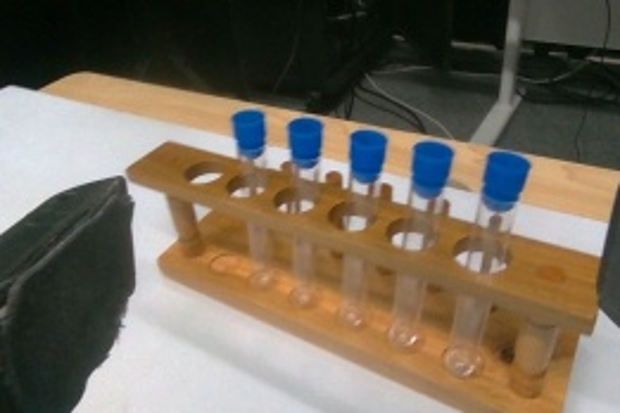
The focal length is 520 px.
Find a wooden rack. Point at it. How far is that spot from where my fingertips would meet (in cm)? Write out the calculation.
Where the fingertips would meet: at (353, 202), depth ≈ 11.2 cm
Wooden rack: at (369, 300), depth ≈ 28.7 cm
Ahead = object depth − fingertip depth = 28.7 − 11.2 = 17.5 cm
Right of the fingertips ≈ 2.3 cm
Down from the fingertips ≈ 6.5 cm
Total distance = √(ahead² + right² + down²) = √(17.5² + 2.3² + 6.5²) = 18.8 cm
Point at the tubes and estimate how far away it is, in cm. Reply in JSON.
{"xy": [431, 169], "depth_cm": 20.1}
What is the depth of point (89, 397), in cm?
26.9
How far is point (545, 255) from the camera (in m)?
0.206
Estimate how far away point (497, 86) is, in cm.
190.5
